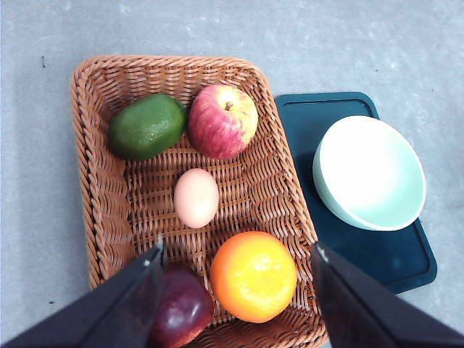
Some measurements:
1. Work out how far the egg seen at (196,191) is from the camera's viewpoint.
31.2 cm
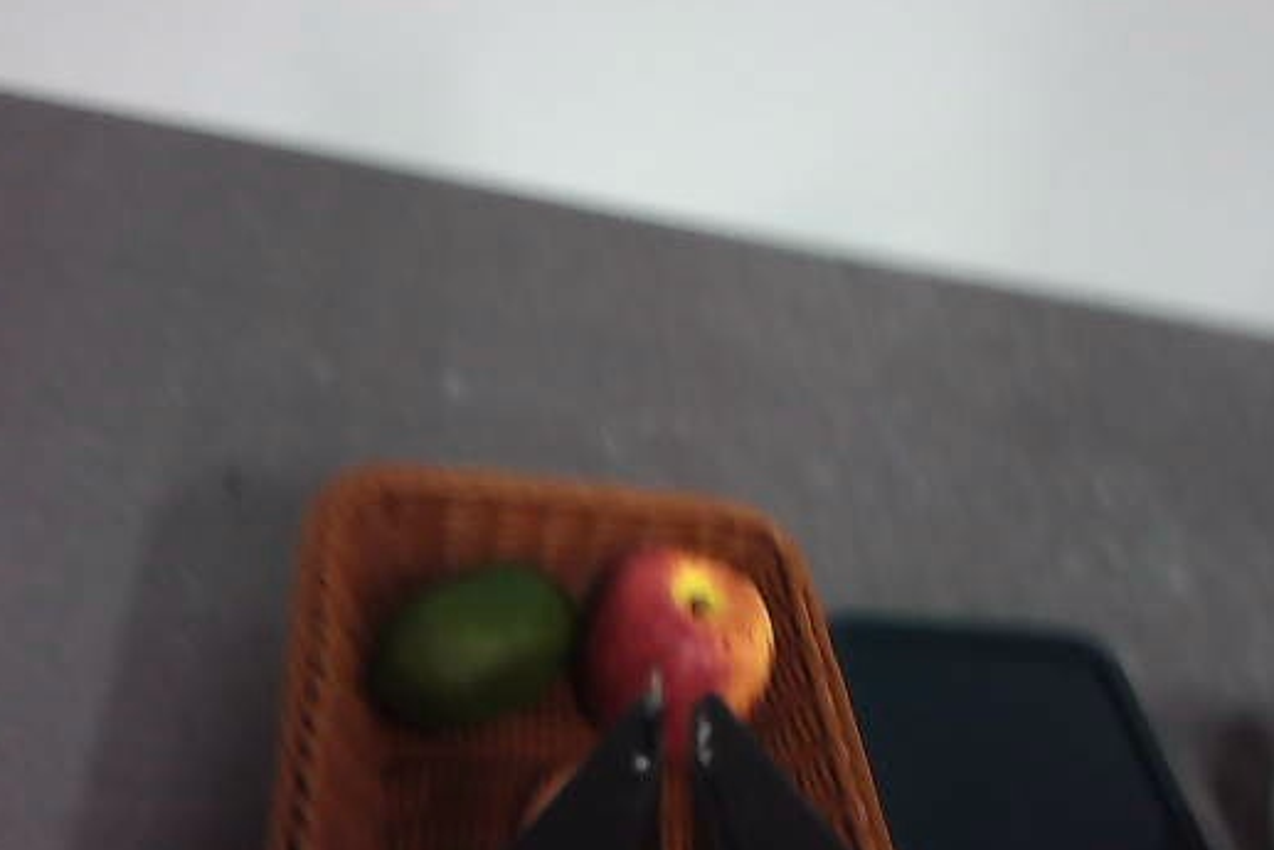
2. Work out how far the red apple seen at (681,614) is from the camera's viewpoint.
40.1 cm
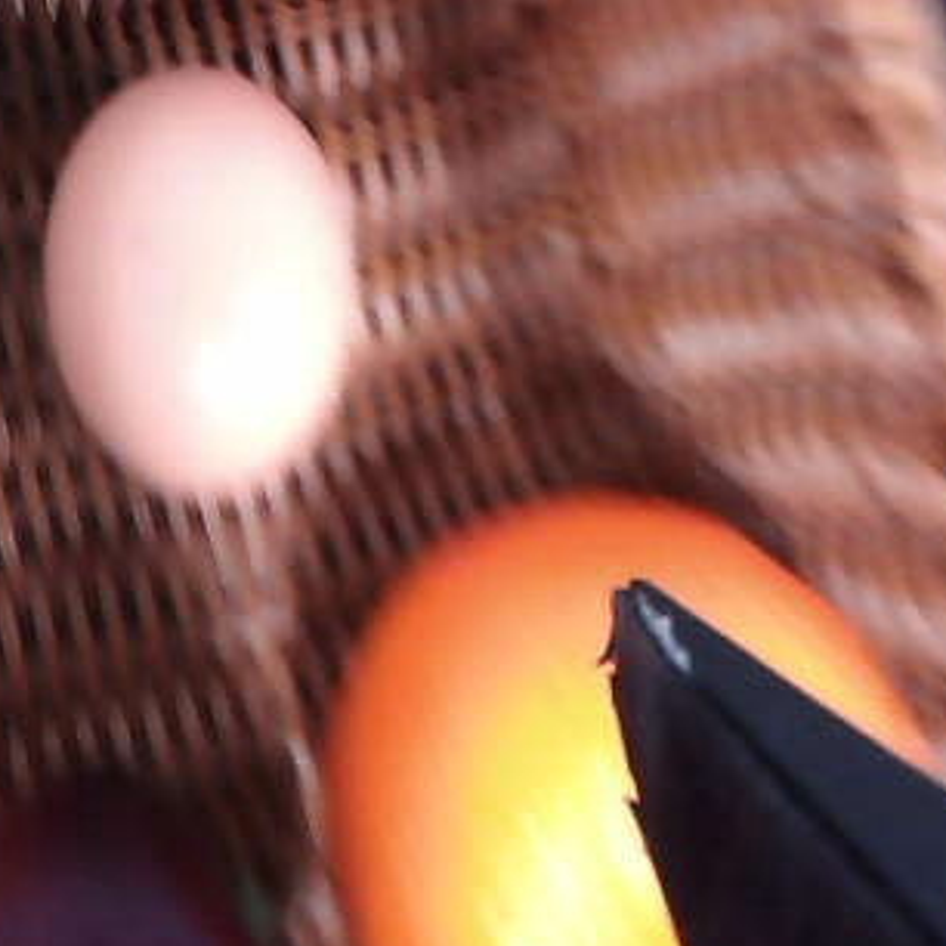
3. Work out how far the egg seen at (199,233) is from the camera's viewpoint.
18.5 cm
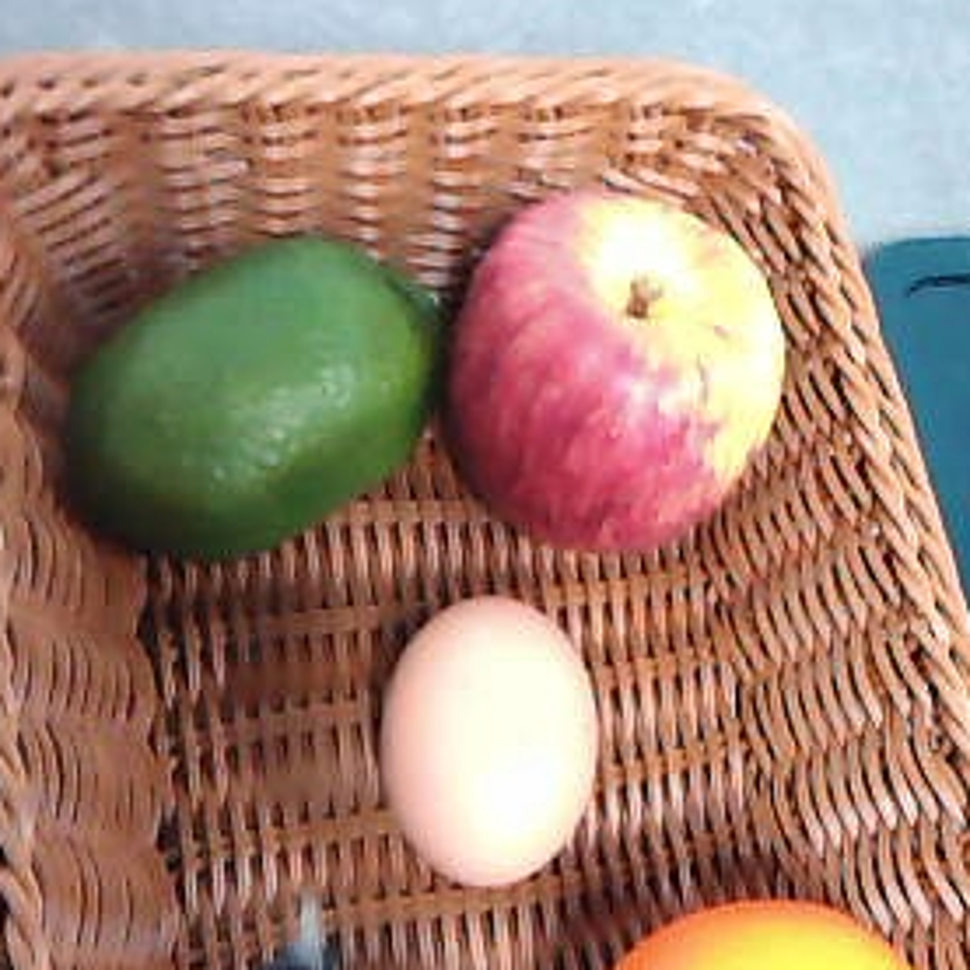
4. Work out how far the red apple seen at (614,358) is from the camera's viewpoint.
31.5 cm
